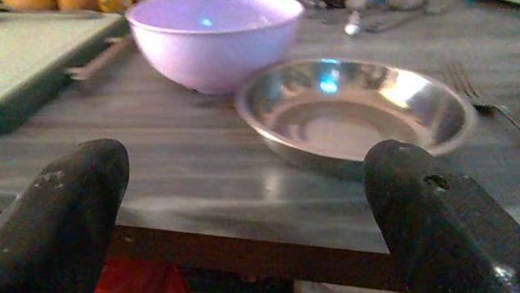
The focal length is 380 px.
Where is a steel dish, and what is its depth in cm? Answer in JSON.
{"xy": [353, 111], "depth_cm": 27.3}
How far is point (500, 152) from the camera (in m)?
0.239
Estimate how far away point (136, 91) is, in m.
0.329
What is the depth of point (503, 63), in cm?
36.0
